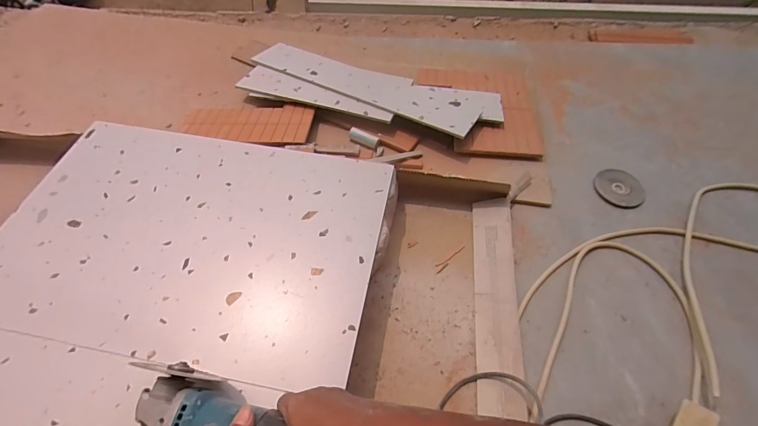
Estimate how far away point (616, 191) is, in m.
0.765
